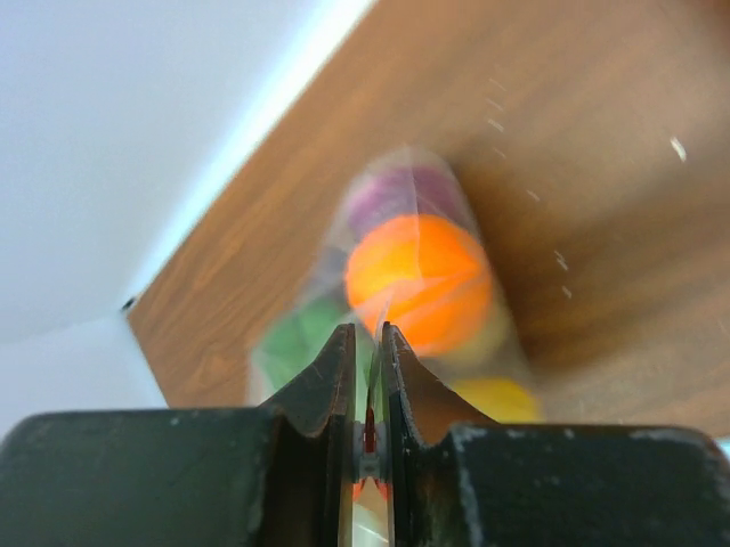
Operator: Please report the distance between the lens and point (289,162). Answer in cm.
Robot: The distance from the camera to point (289,162) comes out to 44cm.
Operator: Please report the distance between the lens and point (624,194). Answer in cm.
Robot: The distance from the camera to point (624,194) comes out to 28cm.
Operator: Please report the distance between the lens and point (402,66). Answer in cm.
Robot: The distance from the camera to point (402,66) comes out to 34cm.
Operator: Please report the distance between the lens and point (358,54). Answer in cm.
Robot: The distance from the camera to point (358,54) comes out to 36cm.
Operator: Please report the distance between the lens and point (314,370). Answer in cm.
Robot: The distance from the camera to point (314,370) comes out to 10cm.
